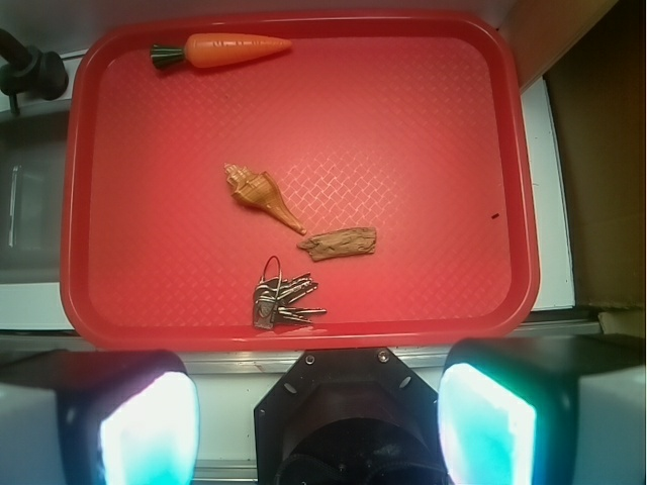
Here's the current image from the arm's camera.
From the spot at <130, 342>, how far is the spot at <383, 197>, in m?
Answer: 0.251 m
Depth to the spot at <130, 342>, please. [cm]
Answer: 27.6 cm
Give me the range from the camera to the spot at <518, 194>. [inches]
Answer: 11.2 in
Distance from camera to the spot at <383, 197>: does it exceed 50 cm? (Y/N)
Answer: N
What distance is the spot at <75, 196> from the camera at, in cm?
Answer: 28.6 cm
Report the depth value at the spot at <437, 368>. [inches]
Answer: 11.1 in
